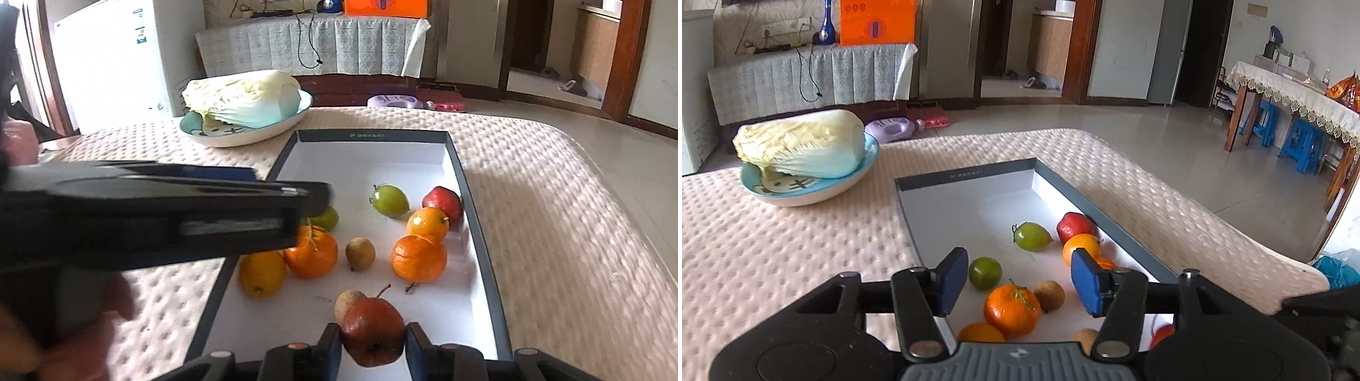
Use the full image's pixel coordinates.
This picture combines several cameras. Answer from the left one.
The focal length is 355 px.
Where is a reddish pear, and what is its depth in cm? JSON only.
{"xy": [373, 331], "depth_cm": 12.1}
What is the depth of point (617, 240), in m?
0.295
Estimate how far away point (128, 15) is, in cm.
118.3
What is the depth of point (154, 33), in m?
1.280
